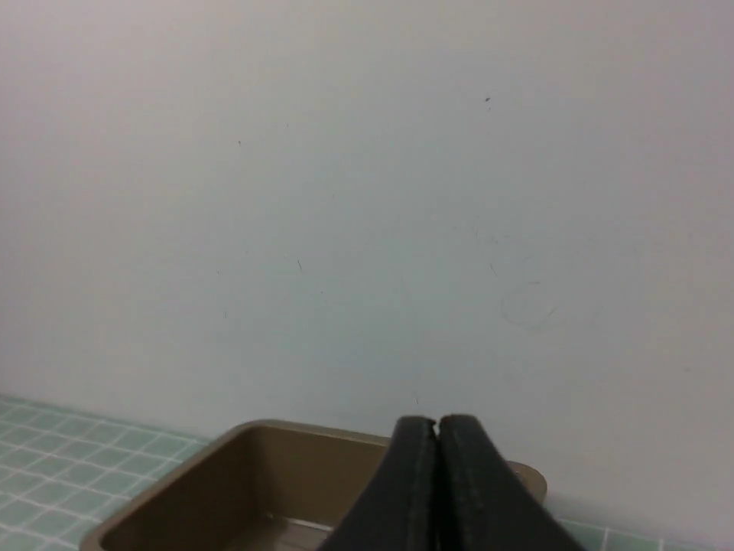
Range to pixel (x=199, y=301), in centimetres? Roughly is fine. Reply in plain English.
Measured from the camera, pixel (x=199, y=301) is 80 cm away.
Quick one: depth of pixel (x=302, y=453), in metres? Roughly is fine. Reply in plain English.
Along the camera's viewing axis, pixel (x=302, y=453) is 0.67 m out.
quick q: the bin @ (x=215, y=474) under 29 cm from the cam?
no
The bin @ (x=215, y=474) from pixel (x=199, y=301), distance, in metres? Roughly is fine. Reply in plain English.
From the bin @ (x=215, y=474) to pixel (x=199, y=301) it is 0.22 m.
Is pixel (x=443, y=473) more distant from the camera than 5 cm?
yes
